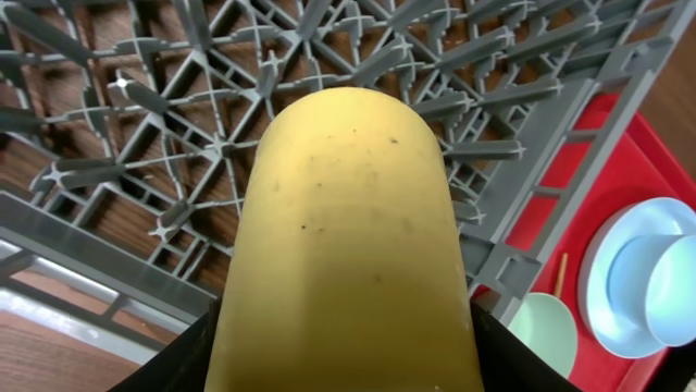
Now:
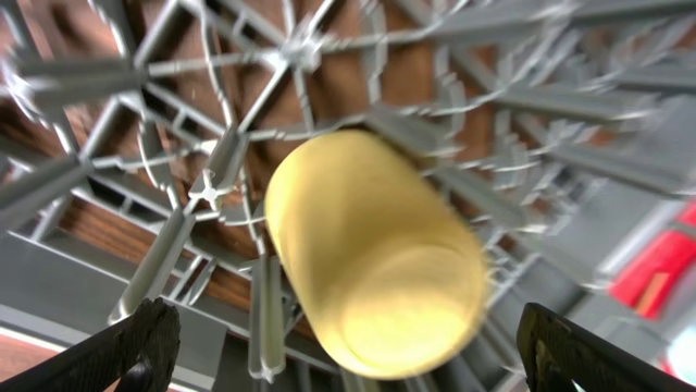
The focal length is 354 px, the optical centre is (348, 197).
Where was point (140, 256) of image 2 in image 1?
[150, 244]
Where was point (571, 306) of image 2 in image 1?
[482, 259]
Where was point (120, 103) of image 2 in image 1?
[148, 124]
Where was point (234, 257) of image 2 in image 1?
[223, 241]
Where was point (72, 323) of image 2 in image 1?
[107, 271]
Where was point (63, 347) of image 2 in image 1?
[102, 284]
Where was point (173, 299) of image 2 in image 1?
[175, 276]
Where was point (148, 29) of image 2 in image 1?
[169, 79]
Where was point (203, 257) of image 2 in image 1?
[200, 239]
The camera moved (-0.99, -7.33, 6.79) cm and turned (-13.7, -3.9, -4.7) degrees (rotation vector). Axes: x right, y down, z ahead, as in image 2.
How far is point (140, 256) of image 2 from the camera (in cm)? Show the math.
Match in image 1: (150, 244)
Lens distortion: small
With the camera's turn undone = (150, 244) rotated by (13.7, 3.9, 4.7) degrees = (181, 144)
Disparity in y = 144 − 256 = -112 px
Pixels from centre = 144 − 197 = -53 px
Depth = (focal length × move down − pixels from centre × move ahead) / disparity = (354 × (-7.33) − (-53) × 6.79) / (-112) = (-2594.82 − (-359.87)) / (-112) = -2234.95 / (-112) = 20.0 cm
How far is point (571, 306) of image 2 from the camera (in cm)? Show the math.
Match in image 1: (482, 259)
Lens distortion: small
With the camera's turn undone = (482, 259) rotated by (13.7, 3.9, 4.7) degrees = (506, 186)
Disparity in y = 186 − 306 = -120 px
Pixels from centre = 186 − 197 = -11 px
Depth = (focal length × move down − pixels from centre × move ahead) / disparity = (354 × (-7.33) − (-11) × 6.79) / (-120) = (-2594.82 − (-74.69)) / (-120) = -2520.13 / (-120) = 21.0 cm
